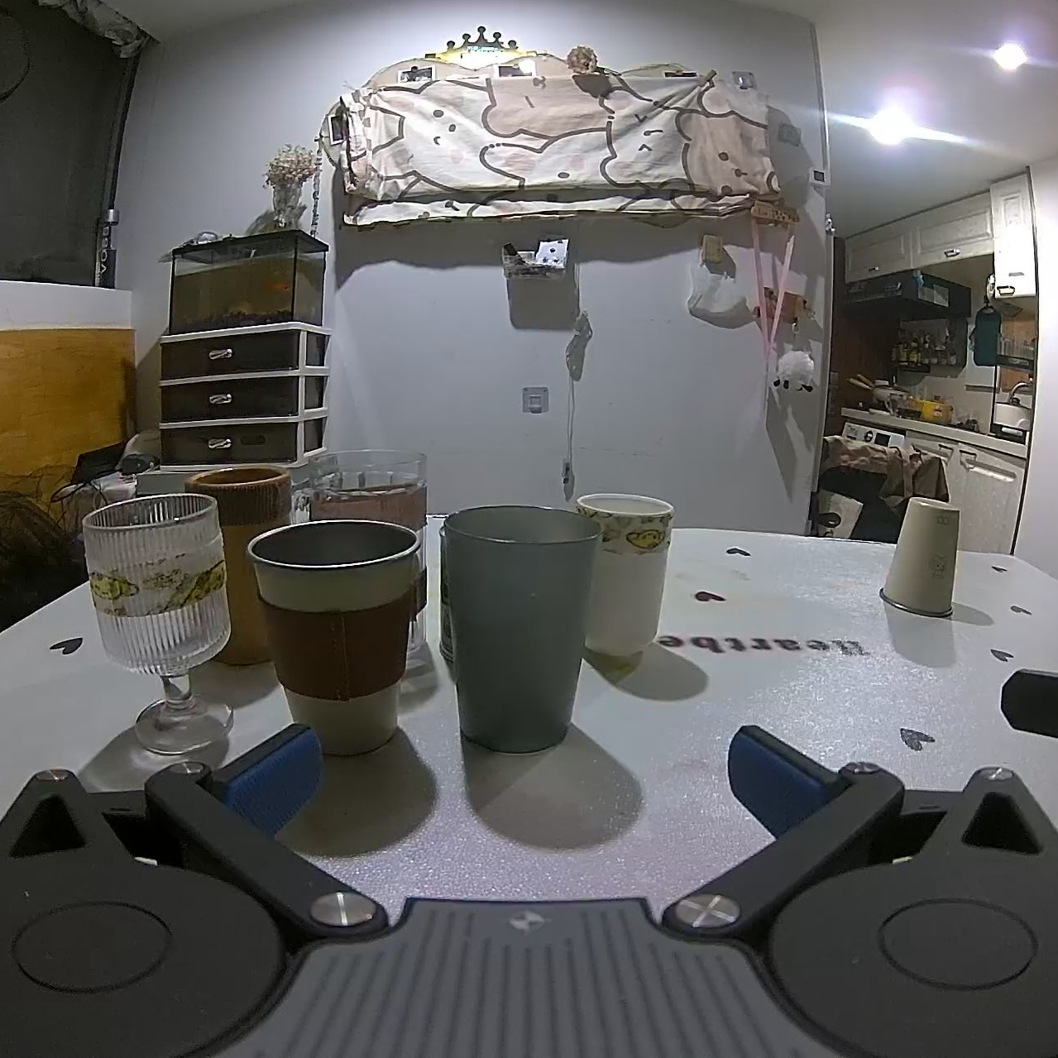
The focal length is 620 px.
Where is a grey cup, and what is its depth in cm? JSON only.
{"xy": [519, 567], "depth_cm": 26.5}
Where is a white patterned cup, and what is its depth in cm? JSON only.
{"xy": [624, 593], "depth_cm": 38.8}
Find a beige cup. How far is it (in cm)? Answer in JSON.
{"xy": [919, 585], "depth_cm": 50.2}
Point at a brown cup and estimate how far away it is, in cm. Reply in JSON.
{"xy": [252, 500], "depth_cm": 33.7}
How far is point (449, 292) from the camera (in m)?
1.198
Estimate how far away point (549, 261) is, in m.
1.141
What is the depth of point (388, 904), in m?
0.203
